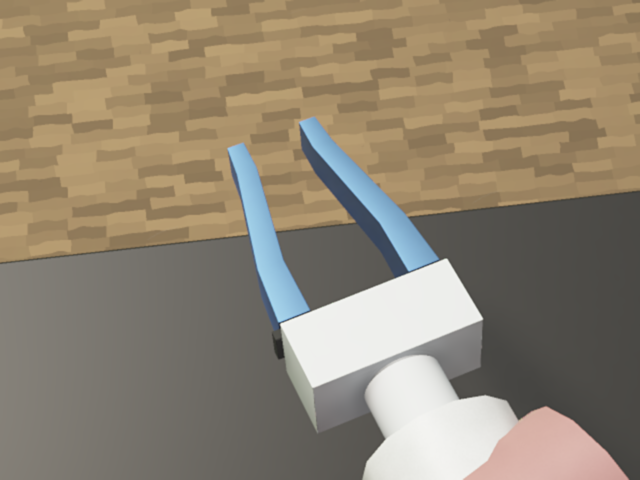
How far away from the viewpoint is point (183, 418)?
3.385 ft

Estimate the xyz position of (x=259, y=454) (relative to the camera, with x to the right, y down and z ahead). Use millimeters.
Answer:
(-38, 136, 1024)

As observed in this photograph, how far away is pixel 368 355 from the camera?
780 millimetres

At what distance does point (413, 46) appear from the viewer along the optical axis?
1.999 meters

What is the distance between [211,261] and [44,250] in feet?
2.770

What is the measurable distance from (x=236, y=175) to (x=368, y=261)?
9.02 inches

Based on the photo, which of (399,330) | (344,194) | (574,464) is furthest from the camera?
(344,194)

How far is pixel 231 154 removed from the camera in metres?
0.872

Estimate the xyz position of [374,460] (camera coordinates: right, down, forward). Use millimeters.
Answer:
(25, 103, 749)

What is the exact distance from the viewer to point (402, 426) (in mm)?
765

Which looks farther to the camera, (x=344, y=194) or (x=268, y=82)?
(x=268, y=82)

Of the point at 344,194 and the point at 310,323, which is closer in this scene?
the point at 310,323

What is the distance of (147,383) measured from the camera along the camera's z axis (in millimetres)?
1040

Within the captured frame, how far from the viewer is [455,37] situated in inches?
78.94

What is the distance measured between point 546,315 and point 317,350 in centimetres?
32.0

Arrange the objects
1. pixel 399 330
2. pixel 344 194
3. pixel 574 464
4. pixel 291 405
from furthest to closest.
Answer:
pixel 291 405
pixel 344 194
pixel 399 330
pixel 574 464

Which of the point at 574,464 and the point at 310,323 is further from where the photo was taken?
the point at 310,323

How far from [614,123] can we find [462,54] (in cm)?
20.5

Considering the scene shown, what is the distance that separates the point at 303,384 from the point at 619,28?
1.324m

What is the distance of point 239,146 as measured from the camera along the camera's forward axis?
0.875 metres

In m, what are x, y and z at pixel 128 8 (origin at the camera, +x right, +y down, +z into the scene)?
(-0.239, -0.289, 2.010)

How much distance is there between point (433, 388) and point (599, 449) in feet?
0.316

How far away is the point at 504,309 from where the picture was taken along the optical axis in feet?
3.497
